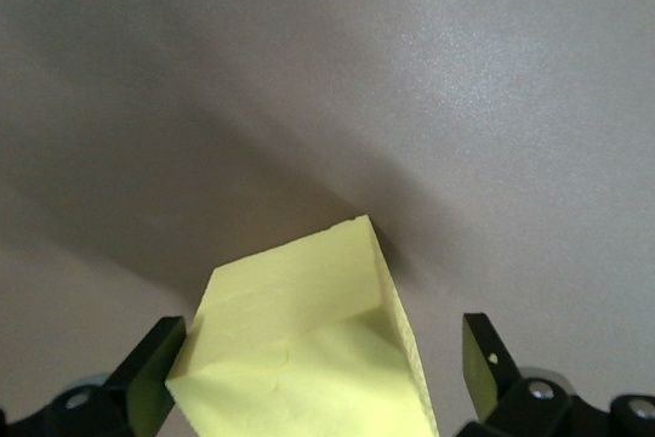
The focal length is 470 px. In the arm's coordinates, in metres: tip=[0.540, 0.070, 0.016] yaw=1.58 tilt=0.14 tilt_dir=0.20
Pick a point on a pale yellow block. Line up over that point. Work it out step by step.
Pale yellow block: pixel (294, 342)
Spot straight below the gripper: (326, 321)
Error right in the image ~ -0.007 m
Error up in the image ~ 0.020 m (measured in the arm's xy plane; from this camera angle, the point appears below the landing spot)
Image right, in the arm's axes = (cos(yaw), sin(yaw)) = (cos(1.58), sin(1.58)) = (-0.009, 1.000)
Image up, in the arm's axes = (-sin(yaw), cos(yaw)) = (-1.000, -0.009)
Move = error right * image right + error up * image up = -0.007 * (-0.009, 1.000) + 0.020 * (-1.000, -0.009) = (-0.020, -0.007) m
Goal = tip + move = (0.540, 0.070) + (-0.020, -0.007) = (0.520, 0.063) m
Length of the move = sqrt((-0.020)**2 + (-0.007)**2) = 0.021 m
Lined up already (within 0.02 m)? 0.021 >= 0.02, so no
